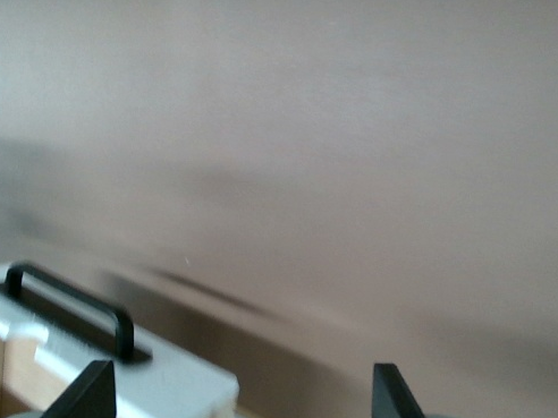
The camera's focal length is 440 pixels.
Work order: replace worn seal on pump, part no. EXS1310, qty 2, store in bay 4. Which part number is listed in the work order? The part number listed is EXS1310.
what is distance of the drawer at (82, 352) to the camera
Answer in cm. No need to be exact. Around 33 cm.
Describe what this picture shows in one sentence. A white panel with a black handle and some light wood sits at the lower left in front of a plain, pinkish-grey surface with soft shadows, with two dark gripper fingertips at the bottom edge.
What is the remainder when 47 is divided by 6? The remainder is 5.
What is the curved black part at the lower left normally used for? It is a handle, used for gripping something to pull or lift it.
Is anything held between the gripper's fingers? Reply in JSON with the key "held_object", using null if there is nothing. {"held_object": null}
